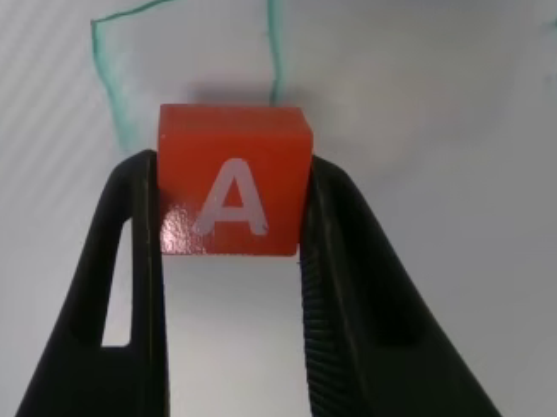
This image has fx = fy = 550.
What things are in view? A red block with a letter on it, black gripper fingers, and green lines on a whitish surface.
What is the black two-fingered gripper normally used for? It is used to grasp and hold objects.
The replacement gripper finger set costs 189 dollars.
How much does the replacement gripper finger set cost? 189 dollars
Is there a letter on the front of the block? Yes, there is.
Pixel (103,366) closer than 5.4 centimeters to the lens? Nope
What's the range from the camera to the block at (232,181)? 10.9 centimeters
